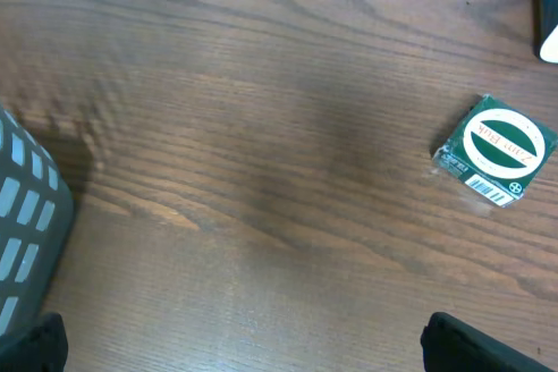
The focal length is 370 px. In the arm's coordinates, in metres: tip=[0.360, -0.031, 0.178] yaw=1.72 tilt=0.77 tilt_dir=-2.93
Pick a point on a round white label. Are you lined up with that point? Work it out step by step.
Round white label: at (530, 159)
Spot straight below the gripper: (255, 328)
Offset right in the picture ≈ 0.204 m
Offset up in the picture ≈ 0.118 m
Picture right, in the arm's axes = (cos(yaw), sin(yaw)) = (cos(1.72), sin(1.72)) = (-0.149, 0.989)
Picture up, in the arm's axes = (-sin(yaw), cos(yaw)) = (-0.989, -0.149)
Move = offset right · picture right + offset up · picture up = 0.204 · (-0.149, 0.989) + 0.118 · (-0.989, -0.149) = (-0.147, 0.184) m
Goal = tip + move = (0.360, -0.031) + (-0.147, 0.184) = (0.213, 0.153) m
Length of the move = √((-0.147)² + 0.184²) = 0.236 m
Lined up (within 0.02 m)? 0.236 ≥ 0.02, so no
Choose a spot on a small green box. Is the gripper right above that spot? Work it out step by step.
Small green box: at (497, 149)
Spot straight below the gripper: (255, 328)
Offset right in the picture ≈ 0.183 m
Offset up in the picture ≈ 0.128 m
Picture right, in the arm's axes = (cos(yaw), sin(yaw)) = (cos(1.72), sin(1.72)) = (-0.149, 0.989)
Picture up, in the arm's axes = (-sin(yaw), cos(yaw)) = (-0.989, -0.149)
Move = offset right · picture right + offset up · picture up = 0.183 · (-0.149, 0.989) + 0.128 · (-0.989, -0.149) = (-0.154, 0.162) m
Goal = tip + move = (0.360, -0.031) + (-0.154, 0.162) = (0.206, 0.131) m
Length of the move = √((-0.154)² + 0.162²) = 0.224 m
Lined up (within 0.02 m)? 0.224 ≥ 0.02, so no
